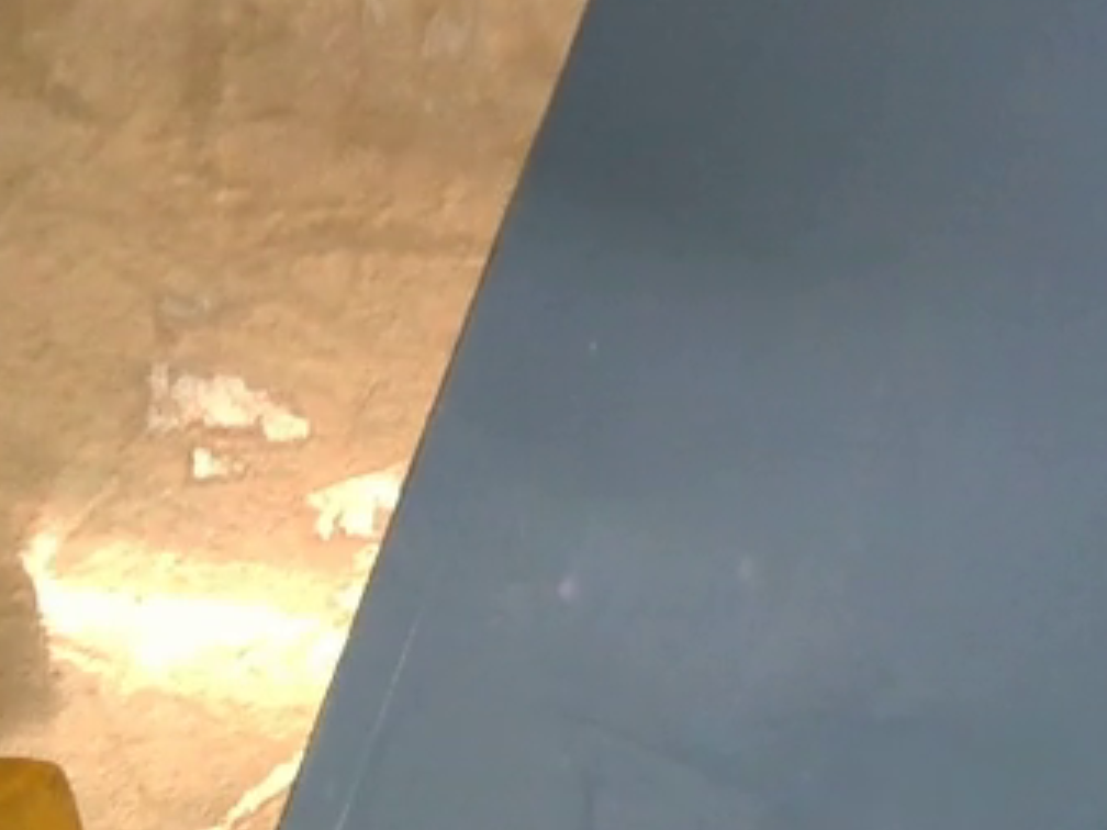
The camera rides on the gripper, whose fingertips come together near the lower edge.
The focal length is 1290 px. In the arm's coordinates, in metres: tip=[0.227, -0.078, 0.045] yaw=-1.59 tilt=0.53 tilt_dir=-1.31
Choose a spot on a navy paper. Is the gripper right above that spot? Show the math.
Navy paper: pixel (999, 377)
Where the gripper would land: (464, 604)
Gap right in the picture ≈ 0.064 m
Gap up in the picture ≈ 0.012 m
Picture right, in the arm's axes = (cos(yaw), sin(yaw)) = (cos(-1.59), sin(-1.59)) = (-0.019, -1.000)
Picture up, in the arm's axes = (-sin(yaw), cos(yaw)) = (1.000, -0.019)
Move = gap right × picture right + gap up × picture up = 0.064 × (-0.019, -1.000) + 0.012 × (1.000, -0.019) = (0.011, -0.064) m
New position = tip + move = (0.227, -0.078) + (0.011, -0.064) = (0.238, -0.142) m
Distance to move = √(0.011² + (-0.064)²) = 0.065 m
Lined up (within 0.02 m)? 0.065 ≥ 0.02, so no
